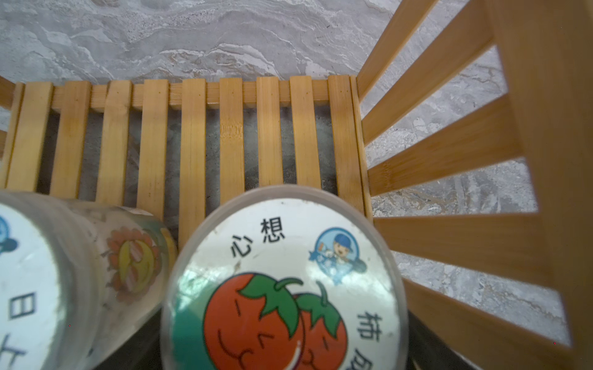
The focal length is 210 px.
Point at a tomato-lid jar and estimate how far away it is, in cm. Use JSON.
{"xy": [285, 282], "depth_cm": 7.0}
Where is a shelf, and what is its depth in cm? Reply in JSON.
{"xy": [193, 127], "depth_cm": 17.2}
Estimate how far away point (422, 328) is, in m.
0.067
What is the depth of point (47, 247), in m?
0.069
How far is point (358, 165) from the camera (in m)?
0.171
